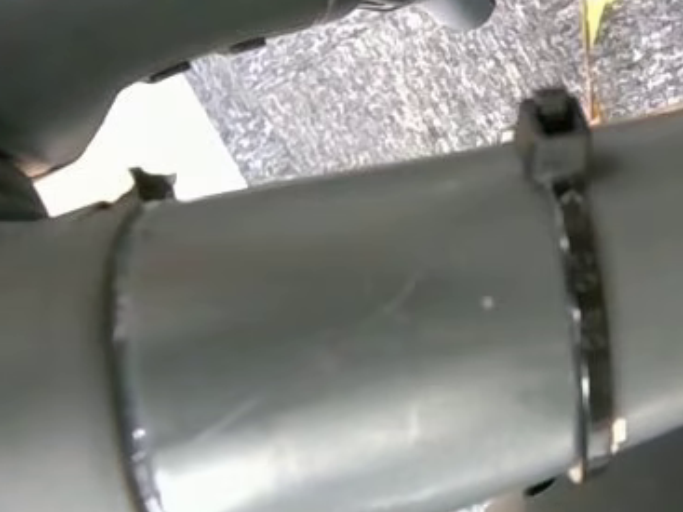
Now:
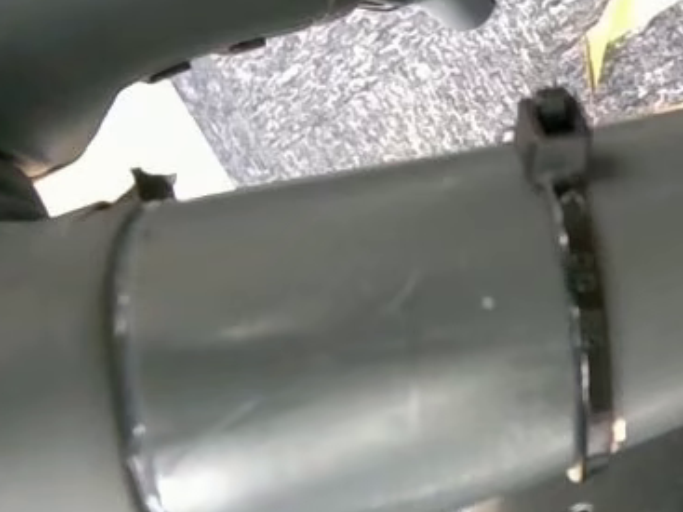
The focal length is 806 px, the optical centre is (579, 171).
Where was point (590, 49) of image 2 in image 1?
[587, 9]
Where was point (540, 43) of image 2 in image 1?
[536, 0]
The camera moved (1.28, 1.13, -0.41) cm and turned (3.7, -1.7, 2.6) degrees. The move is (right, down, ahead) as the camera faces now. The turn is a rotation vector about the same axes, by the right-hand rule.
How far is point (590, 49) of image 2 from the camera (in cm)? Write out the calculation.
In image 1: (587, 9)
Lens distortion: small
Without the rotation = (587, 9) rotated by (-3.7, 1.7, -2.6) degrees = (605, 62)
Shift in x = 605 - 590 = 15 px
Pixels from centre = 605 - 579 = 26 px
Depth = (focal length * move right - pixels from centre * move ahead) / shift = (806 * 1.28 - 26 * (-0.41)) / 15 = (1031.68 - (-10.66)) / 15 = 1042.34 / 15 = 69.5 cm
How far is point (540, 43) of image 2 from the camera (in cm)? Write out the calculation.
In image 1: (536, 0)
Lens distortion: small
Without the rotation = (536, 0) rotated by (-3.7, 1.7, -2.6) degrees = (554, 55)
Shift in x = 554 - 540 = 14 px
Pixels from centre = 554 - 579 = -25 px
Depth = (focal length * move right - pixels from centre * move ahead) / shift = (806 * 1.28 - (-25) * (-0.41)) / 14 = (1031.68 - 10.25) / 14 = 1021.43 / 14 = 73.0 cm
